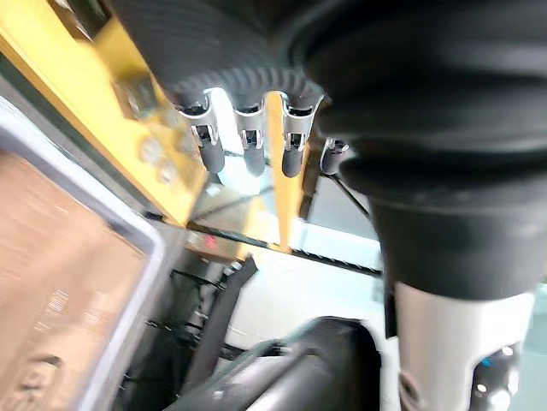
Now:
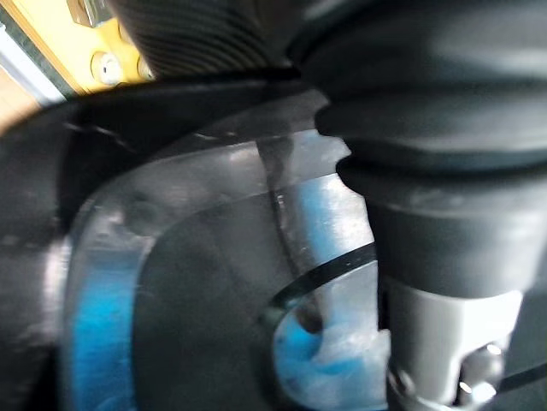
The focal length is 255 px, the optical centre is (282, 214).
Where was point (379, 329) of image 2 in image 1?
on the gripper
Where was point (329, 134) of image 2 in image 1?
on the gripper
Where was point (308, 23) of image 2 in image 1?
on the gripper
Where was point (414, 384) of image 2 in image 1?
on the gripper
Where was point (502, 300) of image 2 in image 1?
on the gripper
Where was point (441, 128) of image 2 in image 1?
on the gripper
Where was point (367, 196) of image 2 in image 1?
on the gripper
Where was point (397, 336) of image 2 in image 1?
on the gripper
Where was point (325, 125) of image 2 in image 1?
on the gripper
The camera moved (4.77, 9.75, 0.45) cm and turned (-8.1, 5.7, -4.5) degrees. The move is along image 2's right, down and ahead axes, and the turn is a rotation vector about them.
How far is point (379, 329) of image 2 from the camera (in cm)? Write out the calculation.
Match in image 1: it moves with the camera, so can't triangulate
Estimated depth ≈ 11.8 cm
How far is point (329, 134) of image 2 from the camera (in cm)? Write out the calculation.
Match in image 1: it moves with the camera, so can't triangulate
Estimated depth ≈ 8.5 cm
